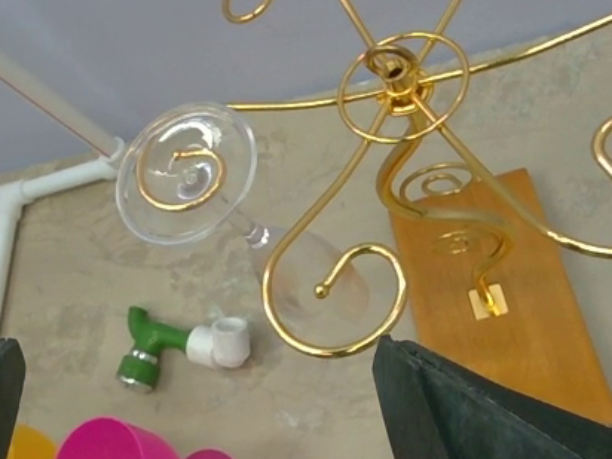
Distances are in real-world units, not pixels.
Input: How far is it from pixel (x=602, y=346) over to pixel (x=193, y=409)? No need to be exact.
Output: 35 cm or so.
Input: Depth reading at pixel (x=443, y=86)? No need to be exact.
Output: It's about 66 cm away.
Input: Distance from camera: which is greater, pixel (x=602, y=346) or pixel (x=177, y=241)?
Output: Pixel (x=602, y=346) is the farther one.
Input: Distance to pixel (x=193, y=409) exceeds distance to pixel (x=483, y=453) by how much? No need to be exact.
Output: The gap is 52 cm.
